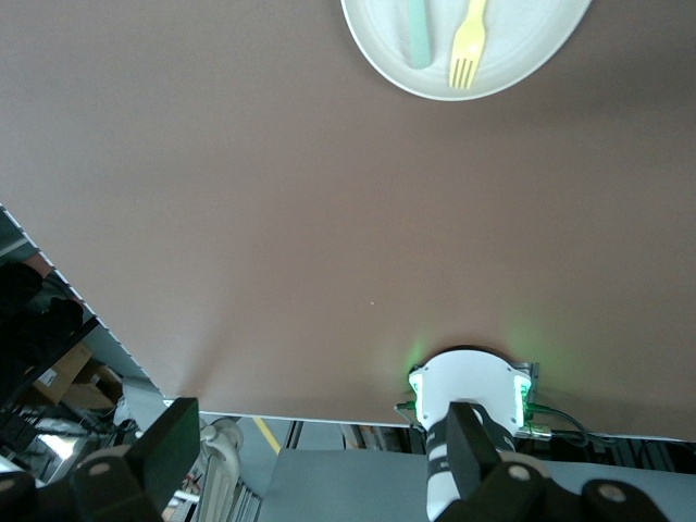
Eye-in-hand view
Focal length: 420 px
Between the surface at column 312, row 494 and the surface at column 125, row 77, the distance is 78 centimetres.
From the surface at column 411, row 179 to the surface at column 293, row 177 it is 14 centimetres.
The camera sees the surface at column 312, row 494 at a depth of 84 centimetres.
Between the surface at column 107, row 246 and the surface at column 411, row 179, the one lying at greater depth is the surface at column 107, row 246.
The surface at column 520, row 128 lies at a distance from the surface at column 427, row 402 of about 41 centimetres.
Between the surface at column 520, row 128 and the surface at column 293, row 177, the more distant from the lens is the surface at column 293, row 177.
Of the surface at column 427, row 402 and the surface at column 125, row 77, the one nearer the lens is the surface at column 125, row 77.
